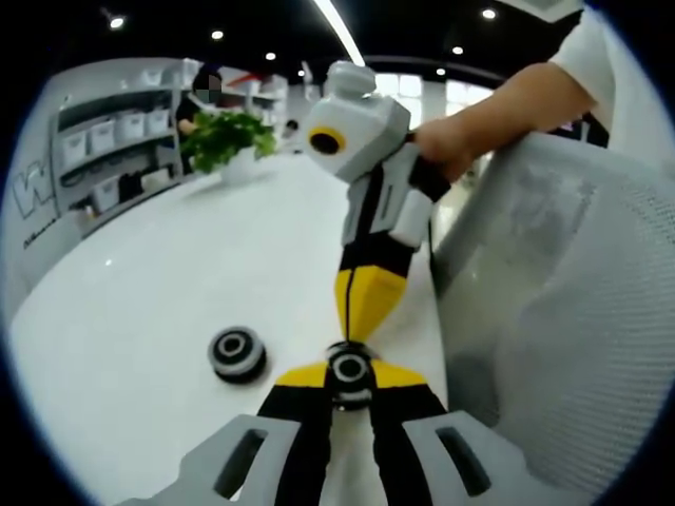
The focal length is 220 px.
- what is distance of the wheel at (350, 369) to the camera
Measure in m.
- I'd estimate 0.119 m.
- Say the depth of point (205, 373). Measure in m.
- It's about 0.130 m away.
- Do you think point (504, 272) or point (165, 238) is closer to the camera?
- Should be point (504, 272).
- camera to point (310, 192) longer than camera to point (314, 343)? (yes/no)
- yes
